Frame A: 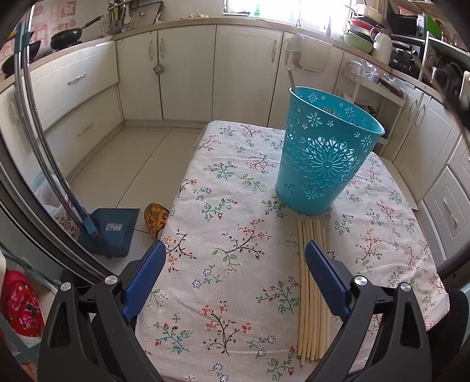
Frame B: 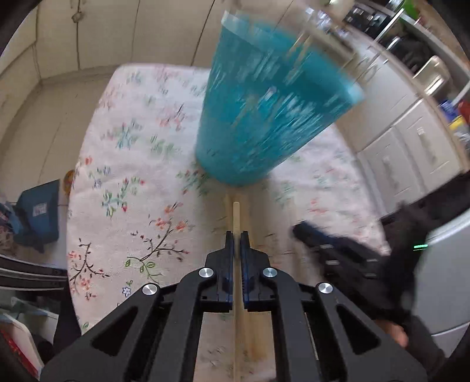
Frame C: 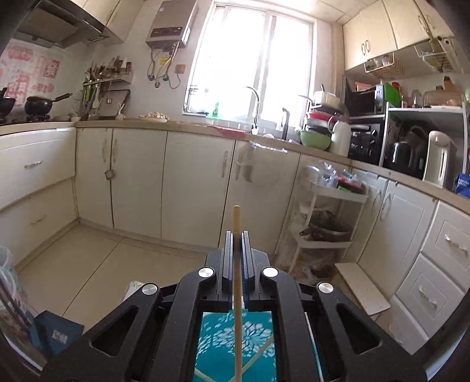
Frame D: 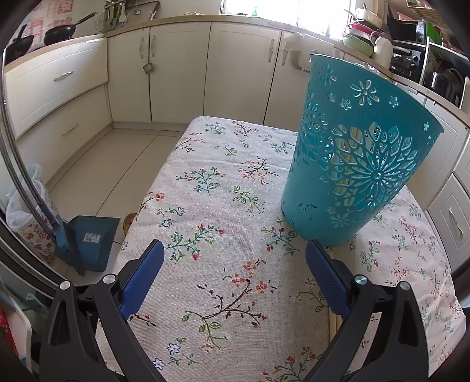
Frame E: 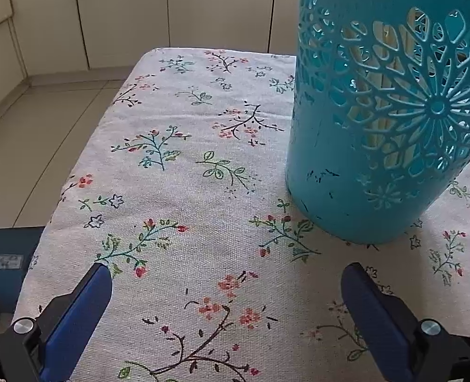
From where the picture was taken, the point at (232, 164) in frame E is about 0.195 meters away.
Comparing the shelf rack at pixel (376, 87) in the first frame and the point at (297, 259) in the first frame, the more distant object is the shelf rack at pixel (376, 87) in the first frame.
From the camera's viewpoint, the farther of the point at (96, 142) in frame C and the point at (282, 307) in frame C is the point at (96, 142) in frame C.
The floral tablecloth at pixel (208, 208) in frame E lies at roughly 0.170 meters from the camera.
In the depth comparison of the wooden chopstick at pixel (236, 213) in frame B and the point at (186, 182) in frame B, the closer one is the wooden chopstick at pixel (236, 213) in frame B.
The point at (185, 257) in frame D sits 0.140 meters from the camera.
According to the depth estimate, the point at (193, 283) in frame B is 0.070 meters from the camera.
